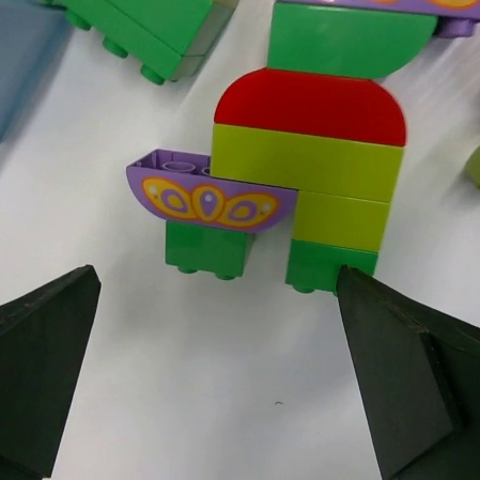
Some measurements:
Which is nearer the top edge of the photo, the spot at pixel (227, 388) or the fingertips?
The fingertips are closer to the top edge than the spot at pixel (227, 388).
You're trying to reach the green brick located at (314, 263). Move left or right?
It's right for the green brick located at (314, 263).
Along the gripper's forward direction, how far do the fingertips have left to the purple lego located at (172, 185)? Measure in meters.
Approx. 0.03 m.
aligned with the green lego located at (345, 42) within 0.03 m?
no
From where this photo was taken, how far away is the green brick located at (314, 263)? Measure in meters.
Around 0.16 m.
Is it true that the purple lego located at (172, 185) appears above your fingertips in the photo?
Yes.
